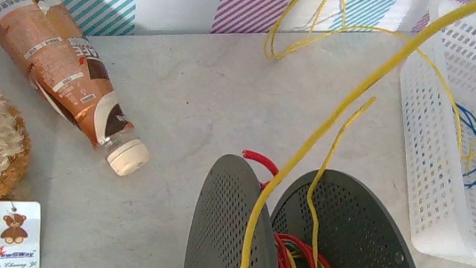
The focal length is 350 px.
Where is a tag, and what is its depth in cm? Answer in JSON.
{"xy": [14, 220], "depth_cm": 24.9}
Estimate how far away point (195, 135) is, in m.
0.351
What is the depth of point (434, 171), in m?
0.370
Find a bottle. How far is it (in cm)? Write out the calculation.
Location: (32, 25)
Edge pixels: (43, 96), (98, 54)
Apparent size = sqrt((98 - 43)^2 + (96 - 54)^2) = 69 px
Physical size ≈ 5.5 cm
Depth = focal length * physical size / apparent size = 350 * 5.5 / 69 = 27.9 cm
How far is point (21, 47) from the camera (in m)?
0.264
